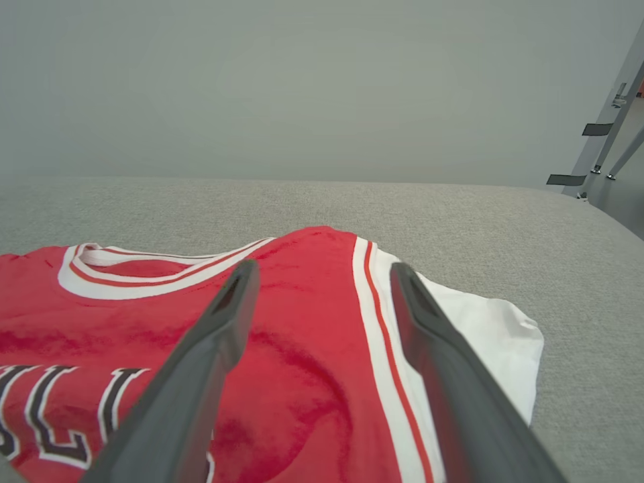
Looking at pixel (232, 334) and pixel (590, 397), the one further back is pixel (590, 397).
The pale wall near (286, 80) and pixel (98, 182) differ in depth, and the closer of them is pixel (98, 182).
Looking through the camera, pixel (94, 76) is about twenty-one inches away.
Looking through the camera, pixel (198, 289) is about eight inches away.
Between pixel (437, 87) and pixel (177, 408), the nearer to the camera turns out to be pixel (177, 408).
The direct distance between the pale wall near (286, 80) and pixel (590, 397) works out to twenty-one inches.
